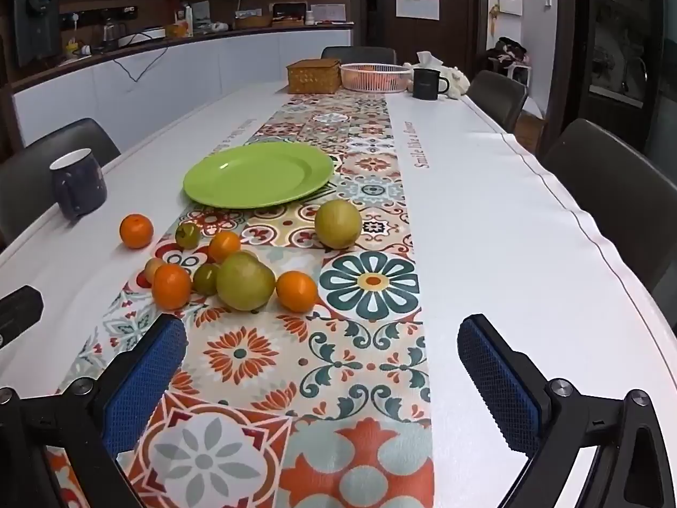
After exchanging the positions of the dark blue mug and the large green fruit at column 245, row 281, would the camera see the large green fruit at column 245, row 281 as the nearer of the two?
No
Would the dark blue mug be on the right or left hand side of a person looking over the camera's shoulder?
Left
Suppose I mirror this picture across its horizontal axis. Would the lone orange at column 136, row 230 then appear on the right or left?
Left
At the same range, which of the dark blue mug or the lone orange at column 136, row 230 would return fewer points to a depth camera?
The lone orange
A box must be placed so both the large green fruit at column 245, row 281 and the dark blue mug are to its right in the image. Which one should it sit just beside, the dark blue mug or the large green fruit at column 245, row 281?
The dark blue mug
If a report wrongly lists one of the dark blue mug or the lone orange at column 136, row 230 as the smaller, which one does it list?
The dark blue mug
